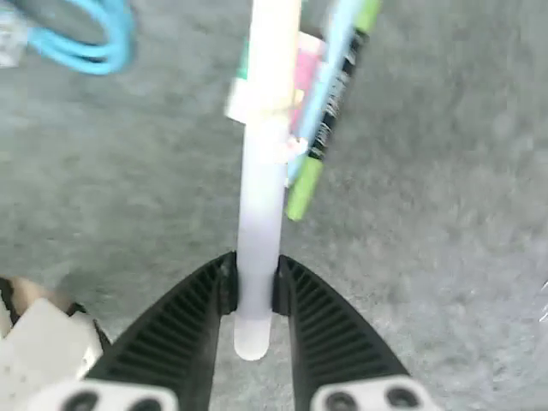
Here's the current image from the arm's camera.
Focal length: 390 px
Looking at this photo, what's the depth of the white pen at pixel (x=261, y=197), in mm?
Roughly 122 mm
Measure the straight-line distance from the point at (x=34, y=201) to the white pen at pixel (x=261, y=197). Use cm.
Roughly 17.2 cm
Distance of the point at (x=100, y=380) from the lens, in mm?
Roughly 78 mm
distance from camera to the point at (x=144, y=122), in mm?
Roughly 220 mm
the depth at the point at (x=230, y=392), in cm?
Roughly 29.1 cm
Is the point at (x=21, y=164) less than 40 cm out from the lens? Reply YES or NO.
YES
